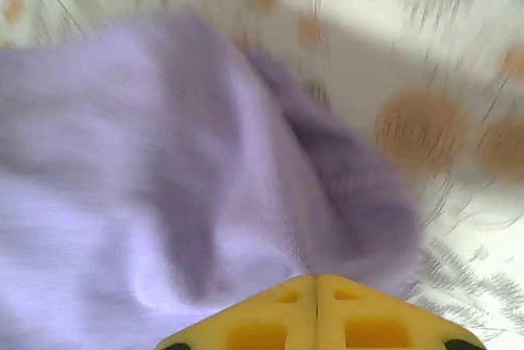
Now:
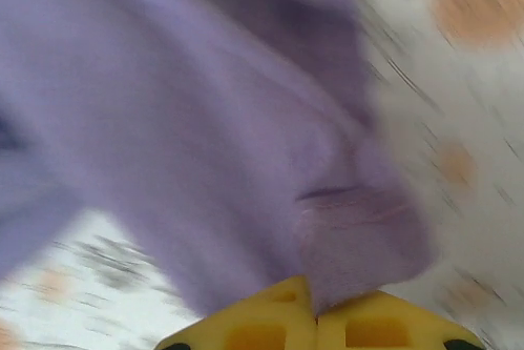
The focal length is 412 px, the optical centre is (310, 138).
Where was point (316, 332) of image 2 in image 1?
on the gripper
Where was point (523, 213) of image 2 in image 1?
out of view
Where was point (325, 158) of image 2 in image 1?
out of view
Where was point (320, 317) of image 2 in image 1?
on the gripper
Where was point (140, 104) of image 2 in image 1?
out of view
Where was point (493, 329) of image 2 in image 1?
out of view
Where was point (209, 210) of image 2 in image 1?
out of view
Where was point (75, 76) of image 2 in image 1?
out of view
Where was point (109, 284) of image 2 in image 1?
out of view
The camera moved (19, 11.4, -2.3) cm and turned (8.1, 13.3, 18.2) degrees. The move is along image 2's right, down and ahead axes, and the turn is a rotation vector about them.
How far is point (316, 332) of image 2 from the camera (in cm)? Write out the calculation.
Match in image 1: it moves with the camera, so can't triangulate
Depth by eye ≈ 6.6 cm
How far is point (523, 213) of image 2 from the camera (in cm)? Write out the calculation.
Match in image 1: out of view, so can't triangulate
Depth by eye ≈ 14.6 cm
